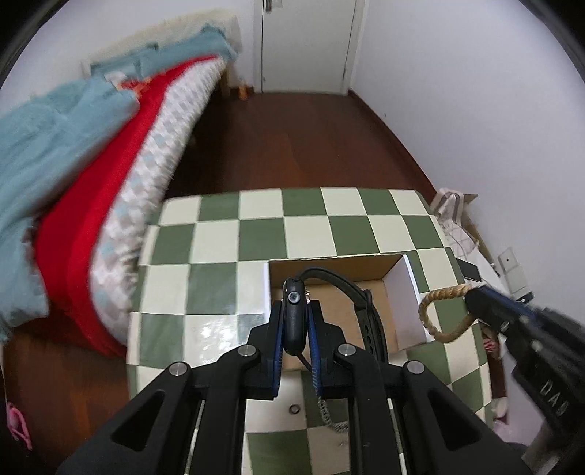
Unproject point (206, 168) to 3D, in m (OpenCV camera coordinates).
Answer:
(-0.463, -0.418, 1.071)

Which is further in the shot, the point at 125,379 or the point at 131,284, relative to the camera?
the point at 125,379

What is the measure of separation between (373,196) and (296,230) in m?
0.178

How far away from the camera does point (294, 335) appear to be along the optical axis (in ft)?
0.330

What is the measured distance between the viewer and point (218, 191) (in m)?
0.985

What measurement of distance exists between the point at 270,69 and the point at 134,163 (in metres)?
1.826

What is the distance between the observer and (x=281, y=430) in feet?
0.662

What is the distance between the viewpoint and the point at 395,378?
2.56 inches

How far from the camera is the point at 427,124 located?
3.115 feet

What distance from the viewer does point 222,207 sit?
0.373m

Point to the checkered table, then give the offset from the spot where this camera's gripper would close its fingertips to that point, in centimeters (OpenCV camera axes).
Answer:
(219,240), offset (-11.7, -4.6, 20.6)

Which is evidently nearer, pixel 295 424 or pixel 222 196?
pixel 295 424

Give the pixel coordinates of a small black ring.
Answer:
(294, 408)

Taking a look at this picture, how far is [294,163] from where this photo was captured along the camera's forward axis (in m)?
1.135

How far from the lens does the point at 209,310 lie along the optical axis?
0.277 metres

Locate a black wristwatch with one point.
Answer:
(347, 292)

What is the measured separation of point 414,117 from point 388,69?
502 millimetres

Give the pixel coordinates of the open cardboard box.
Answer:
[406, 288]

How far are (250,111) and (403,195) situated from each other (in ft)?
5.008

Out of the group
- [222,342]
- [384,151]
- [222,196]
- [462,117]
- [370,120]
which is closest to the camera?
[222,342]

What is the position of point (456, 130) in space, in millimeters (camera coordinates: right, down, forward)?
(771, -562, 752)
